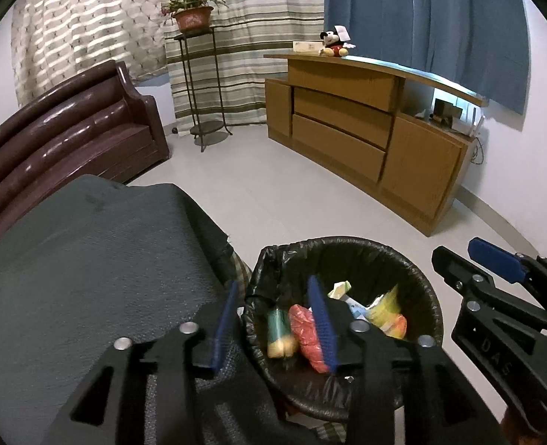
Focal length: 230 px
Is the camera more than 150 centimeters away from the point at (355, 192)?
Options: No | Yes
No
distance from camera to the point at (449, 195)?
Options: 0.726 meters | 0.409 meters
0.726 meters
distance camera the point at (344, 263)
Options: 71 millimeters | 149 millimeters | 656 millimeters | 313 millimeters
313 millimeters
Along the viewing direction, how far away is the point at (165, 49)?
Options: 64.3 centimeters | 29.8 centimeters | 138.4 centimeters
138.4 centimeters
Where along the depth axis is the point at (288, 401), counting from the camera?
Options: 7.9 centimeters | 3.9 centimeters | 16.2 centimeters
16.2 centimeters
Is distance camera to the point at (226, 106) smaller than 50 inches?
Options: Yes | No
No
